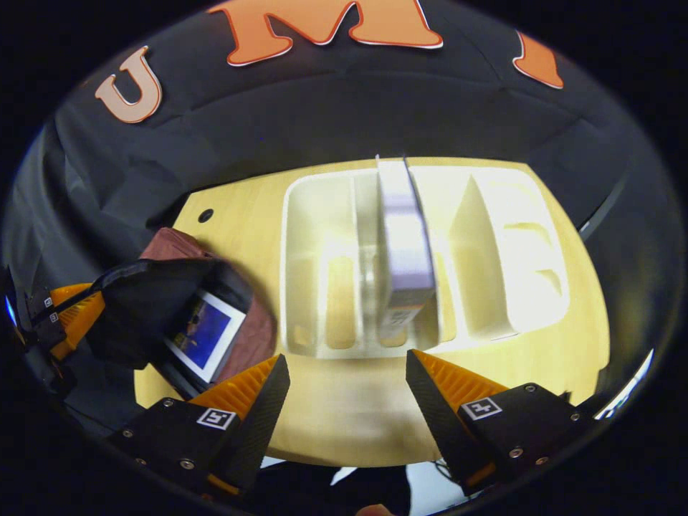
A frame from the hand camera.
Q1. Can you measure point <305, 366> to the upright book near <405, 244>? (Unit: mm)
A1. 300 mm

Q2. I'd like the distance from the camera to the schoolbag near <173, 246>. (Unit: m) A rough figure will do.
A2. 0.39 m

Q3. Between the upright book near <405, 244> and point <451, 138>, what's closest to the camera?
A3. the upright book near <405, 244>

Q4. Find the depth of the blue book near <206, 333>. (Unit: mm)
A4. 339 mm

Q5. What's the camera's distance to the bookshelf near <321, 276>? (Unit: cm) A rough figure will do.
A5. 42 cm

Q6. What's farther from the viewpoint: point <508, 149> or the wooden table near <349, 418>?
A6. point <508, 149>

